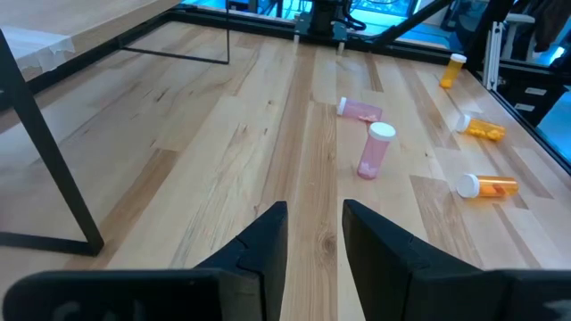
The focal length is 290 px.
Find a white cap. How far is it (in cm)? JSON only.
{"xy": [468, 184], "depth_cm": 31.8}
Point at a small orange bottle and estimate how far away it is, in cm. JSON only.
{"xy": [480, 128], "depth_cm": 43.3}
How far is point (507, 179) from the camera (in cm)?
32.9
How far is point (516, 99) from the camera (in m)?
0.709
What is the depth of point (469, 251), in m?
0.267
